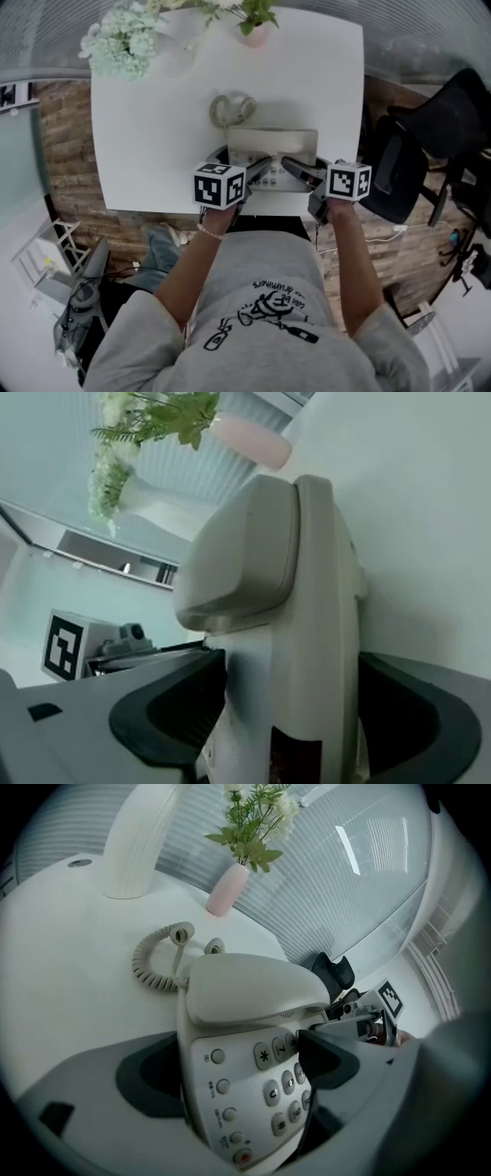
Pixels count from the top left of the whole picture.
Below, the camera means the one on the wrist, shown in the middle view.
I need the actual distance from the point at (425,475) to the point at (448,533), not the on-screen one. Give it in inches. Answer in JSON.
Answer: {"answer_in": 1.6}
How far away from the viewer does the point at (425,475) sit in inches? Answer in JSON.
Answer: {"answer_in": 3.1}
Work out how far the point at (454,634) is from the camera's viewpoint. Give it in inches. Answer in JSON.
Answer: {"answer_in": 2.5}
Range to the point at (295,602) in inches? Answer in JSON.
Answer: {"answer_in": 2.4}
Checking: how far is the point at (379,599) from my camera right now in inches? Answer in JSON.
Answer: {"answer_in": 4.1}
